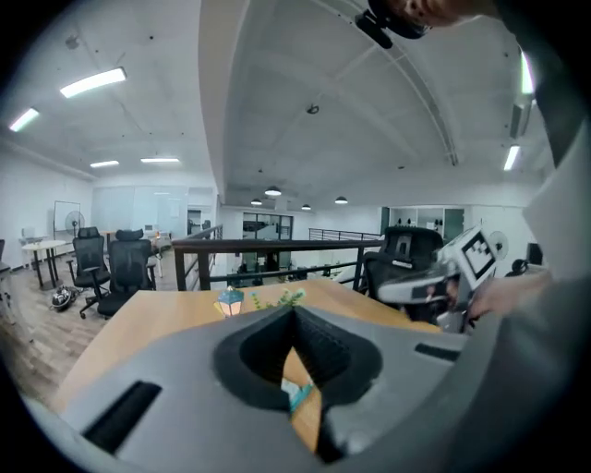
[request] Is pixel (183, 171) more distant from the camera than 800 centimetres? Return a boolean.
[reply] False
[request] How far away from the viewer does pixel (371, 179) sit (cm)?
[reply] 418.4 centimetres
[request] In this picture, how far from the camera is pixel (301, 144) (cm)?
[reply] 295.2 centimetres
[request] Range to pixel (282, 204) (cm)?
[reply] 601.7 centimetres
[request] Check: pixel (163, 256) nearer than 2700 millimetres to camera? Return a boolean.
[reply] True
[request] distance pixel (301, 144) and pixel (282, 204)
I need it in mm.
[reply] 3238 millimetres
